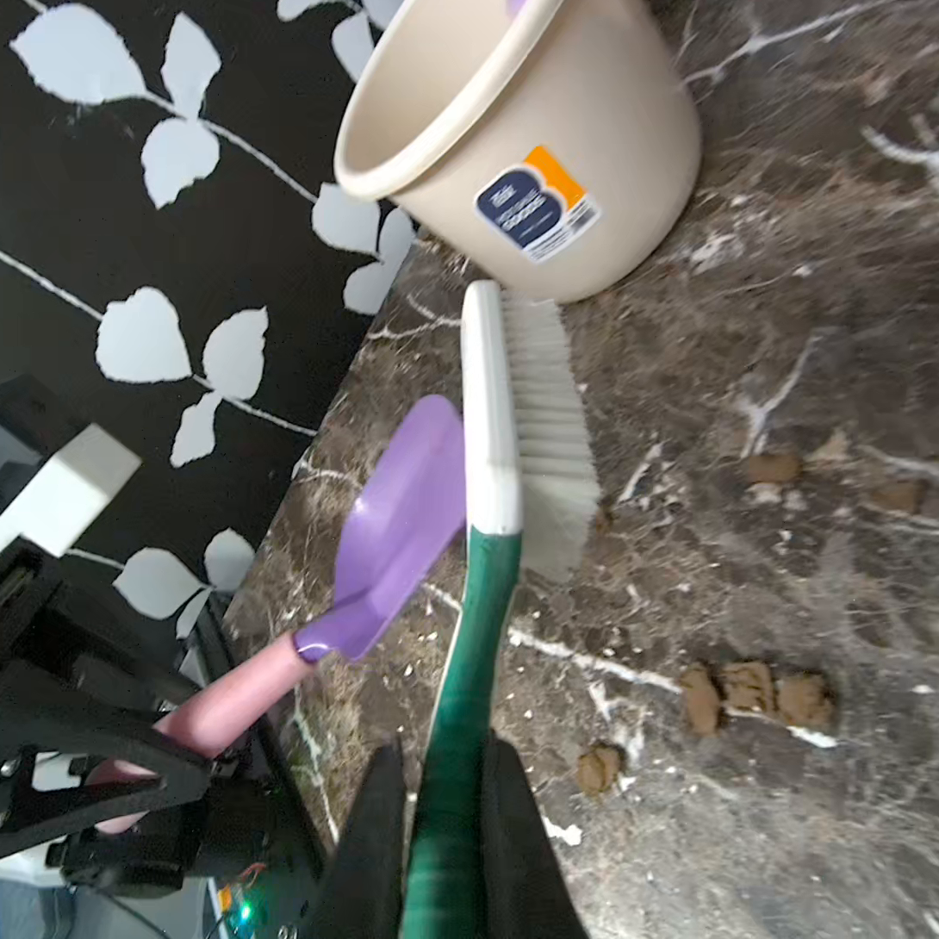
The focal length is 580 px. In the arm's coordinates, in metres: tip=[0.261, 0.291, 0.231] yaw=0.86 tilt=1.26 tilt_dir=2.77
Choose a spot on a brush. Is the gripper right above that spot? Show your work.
Brush: at (533, 484)
Going straight down, the gripper lands at: (848, 853)
Error right in the image ≈ 0.020 m, after correcting for the viewing angle (in raw pixels, the point is left of the landing spot)
Error up in the image ≈ 0.045 m
Image right, in the arm's axes = (cos(yaw), sin(yaw)) = (cos(0.86), sin(0.86)) = (0.652, 0.758)
Image up, in the arm's axes = (-sin(yaw), cos(yaw)) = (-0.758, 0.652)
Move = error right · image right + error up · image up = 0.020 · (0.652, 0.758) + 0.045 · (-0.758, 0.652) = (-0.021, 0.044) m
Goal = tip + move = (0.261, 0.291) + (-0.021, 0.044) = (0.240, 0.335) m
Distance to move = √((-0.021)² + 0.044²) = 0.049 m
Lined up (within 0.02 m)? 0.049 ≥ 0.02, so no
